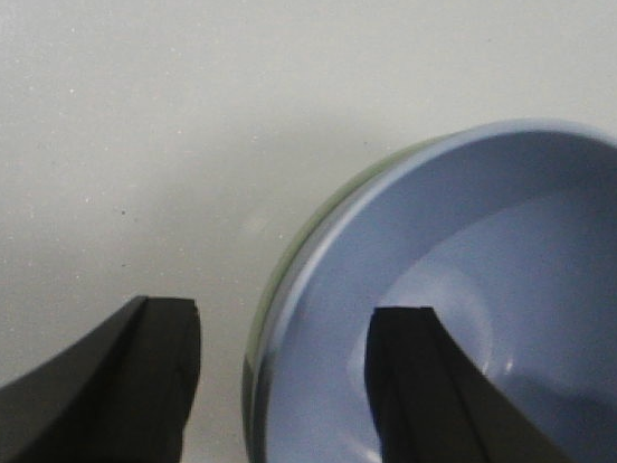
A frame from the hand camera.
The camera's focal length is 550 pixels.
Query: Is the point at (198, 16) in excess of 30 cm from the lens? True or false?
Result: false
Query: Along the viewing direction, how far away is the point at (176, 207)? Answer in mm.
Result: 188 mm, roughly.
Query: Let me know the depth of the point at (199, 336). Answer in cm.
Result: It's roughly 11.6 cm from the lens.
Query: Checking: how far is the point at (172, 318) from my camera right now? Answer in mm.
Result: 106 mm, roughly.
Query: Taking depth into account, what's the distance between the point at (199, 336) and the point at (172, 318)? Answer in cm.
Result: Around 1.1 cm.
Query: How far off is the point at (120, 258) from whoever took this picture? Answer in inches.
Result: Roughly 7.3 in.
